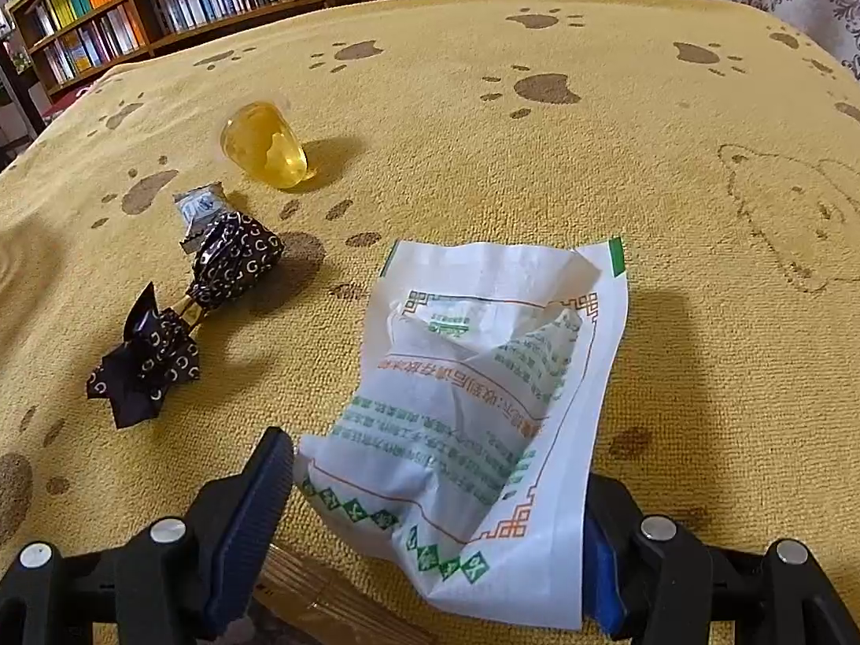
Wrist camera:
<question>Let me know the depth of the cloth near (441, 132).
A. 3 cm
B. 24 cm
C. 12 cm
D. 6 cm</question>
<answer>B. 24 cm</answer>
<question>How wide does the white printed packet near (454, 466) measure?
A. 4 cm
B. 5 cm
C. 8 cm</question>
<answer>B. 5 cm</answer>
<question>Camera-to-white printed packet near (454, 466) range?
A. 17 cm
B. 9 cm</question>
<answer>B. 9 cm</answer>
